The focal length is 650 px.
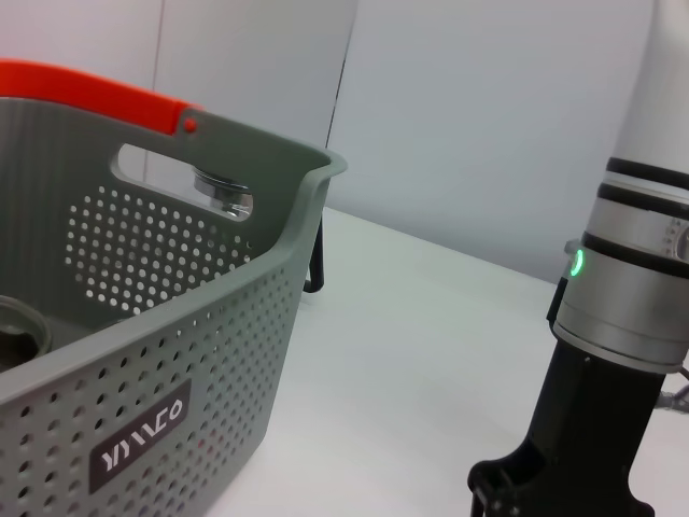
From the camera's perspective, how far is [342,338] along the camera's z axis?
22.83 inches

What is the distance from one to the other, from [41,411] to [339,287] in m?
0.497

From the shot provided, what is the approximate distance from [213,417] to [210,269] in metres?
0.143

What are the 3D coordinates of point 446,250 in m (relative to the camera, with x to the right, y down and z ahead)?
(0.147, -0.017, 0.886)

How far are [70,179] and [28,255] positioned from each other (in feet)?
0.214

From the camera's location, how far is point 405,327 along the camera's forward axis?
0.628 meters

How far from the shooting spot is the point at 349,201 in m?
0.978

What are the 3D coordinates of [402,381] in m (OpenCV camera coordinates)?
(0.053, 0.097, 0.535)

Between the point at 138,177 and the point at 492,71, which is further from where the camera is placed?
the point at 492,71

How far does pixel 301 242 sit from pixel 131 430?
0.128 metres

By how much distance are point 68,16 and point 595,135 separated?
2.085 ft

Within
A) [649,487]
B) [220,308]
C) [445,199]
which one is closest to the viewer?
[220,308]

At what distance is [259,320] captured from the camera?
12.99 inches

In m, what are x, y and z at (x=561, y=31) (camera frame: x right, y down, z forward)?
(0.280, -0.289, 0.827)

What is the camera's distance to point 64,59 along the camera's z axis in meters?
0.503

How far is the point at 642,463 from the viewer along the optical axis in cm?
50.3

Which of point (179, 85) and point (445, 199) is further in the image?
point (445, 199)

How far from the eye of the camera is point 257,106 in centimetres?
78.1

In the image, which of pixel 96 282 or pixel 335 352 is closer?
pixel 96 282

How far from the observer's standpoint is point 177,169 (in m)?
0.682

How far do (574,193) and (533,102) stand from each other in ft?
0.428

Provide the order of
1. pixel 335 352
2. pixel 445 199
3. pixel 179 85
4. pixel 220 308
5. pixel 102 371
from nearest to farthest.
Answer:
pixel 102 371 < pixel 220 308 < pixel 335 352 < pixel 179 85 < pixel 445 199

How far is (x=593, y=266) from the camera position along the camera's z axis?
0.307 meters
